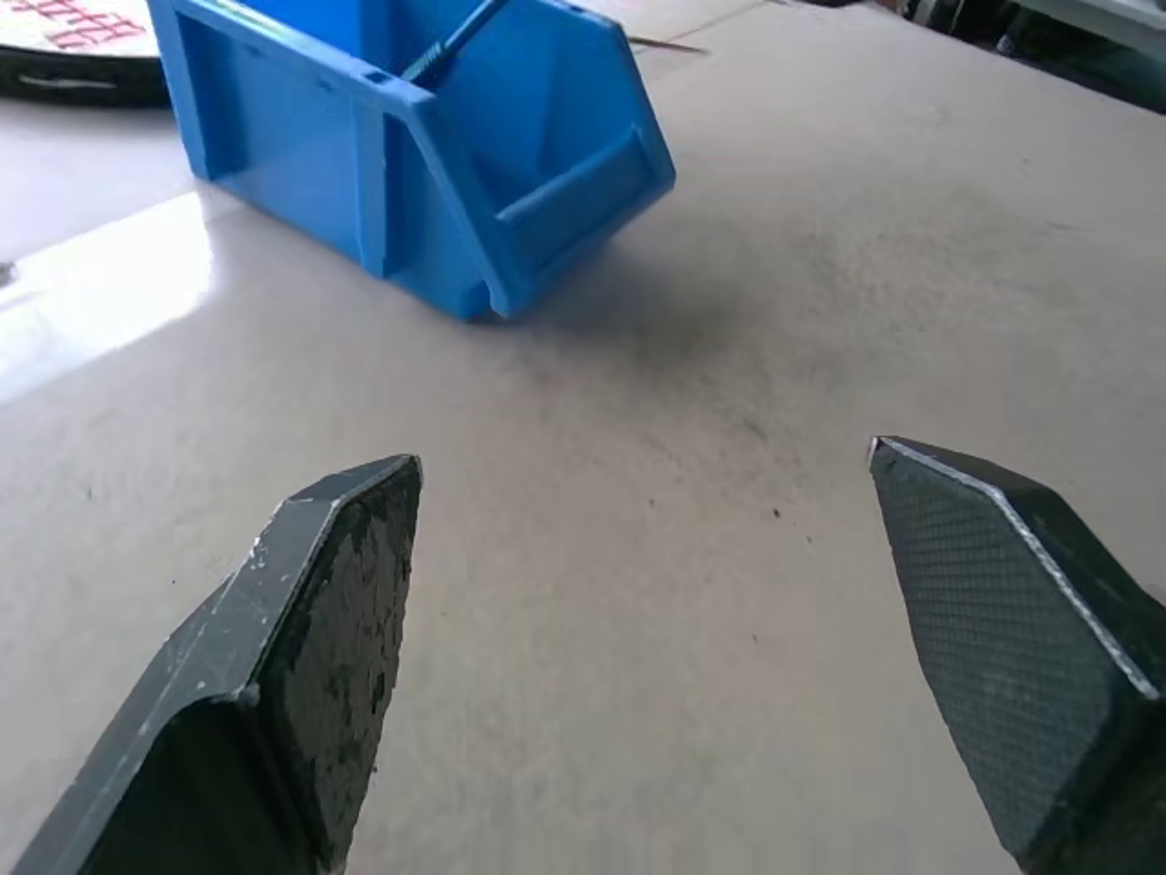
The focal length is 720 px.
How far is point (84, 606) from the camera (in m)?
0.164
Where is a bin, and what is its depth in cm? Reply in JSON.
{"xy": [467, 190], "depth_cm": 20.5}
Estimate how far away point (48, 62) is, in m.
0.292
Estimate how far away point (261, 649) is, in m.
0.059
